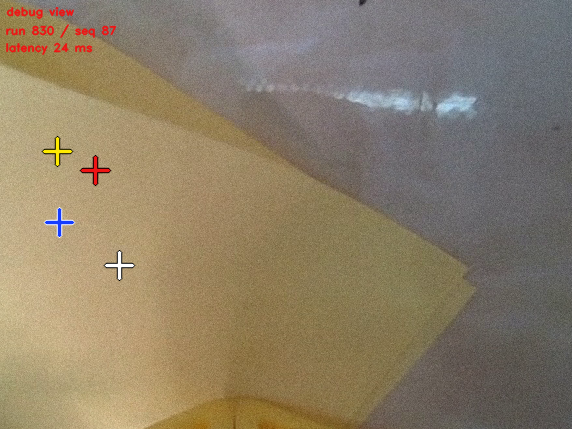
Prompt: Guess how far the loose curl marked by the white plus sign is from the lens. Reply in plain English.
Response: Around 3.2 inches.

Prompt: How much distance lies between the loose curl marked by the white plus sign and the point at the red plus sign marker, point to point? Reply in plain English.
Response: I get 0.6 inches.

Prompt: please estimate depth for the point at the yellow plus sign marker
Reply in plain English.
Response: It's about 3.0 inches away.

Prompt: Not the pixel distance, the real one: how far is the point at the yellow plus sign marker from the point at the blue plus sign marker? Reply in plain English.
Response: Somewhere around 0.5 inches.

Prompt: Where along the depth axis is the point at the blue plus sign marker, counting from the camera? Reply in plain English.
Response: Depth: 3.2 inches.

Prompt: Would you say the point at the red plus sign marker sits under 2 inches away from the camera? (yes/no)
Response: No

